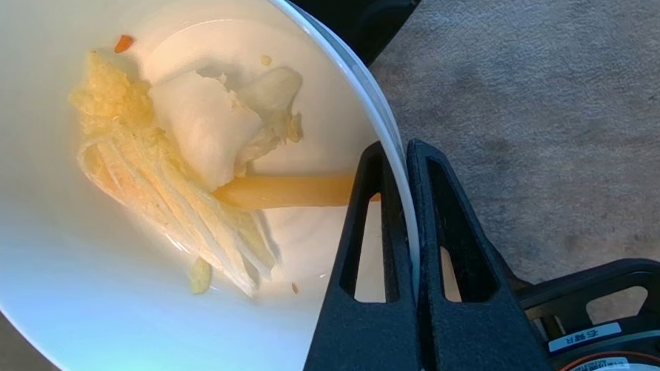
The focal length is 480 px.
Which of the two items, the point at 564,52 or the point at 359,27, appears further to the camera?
the point at 564,52

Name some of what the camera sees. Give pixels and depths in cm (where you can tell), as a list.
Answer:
- grey carpet (593, 87): 68.2 cm
- dish (36, 287)

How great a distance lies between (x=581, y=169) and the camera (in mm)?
730

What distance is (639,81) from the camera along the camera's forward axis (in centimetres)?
66.3

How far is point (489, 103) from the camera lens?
72.9cm

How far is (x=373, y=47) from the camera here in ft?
1.056

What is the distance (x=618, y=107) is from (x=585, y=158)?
0.090m

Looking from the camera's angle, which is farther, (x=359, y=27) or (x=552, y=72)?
(x=552, y=72)

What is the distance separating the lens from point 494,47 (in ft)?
2.291

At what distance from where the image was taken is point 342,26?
32.1 centimetres

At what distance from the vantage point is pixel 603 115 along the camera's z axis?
0.692 m

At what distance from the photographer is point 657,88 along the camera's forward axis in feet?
2.165

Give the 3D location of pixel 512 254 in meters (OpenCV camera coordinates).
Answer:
(0.320, 0.120, 0.814)

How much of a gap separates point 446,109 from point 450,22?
13.4cm

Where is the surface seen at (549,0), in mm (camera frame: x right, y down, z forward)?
(317, -268, 657)

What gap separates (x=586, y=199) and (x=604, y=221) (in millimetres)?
50

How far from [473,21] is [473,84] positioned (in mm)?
94
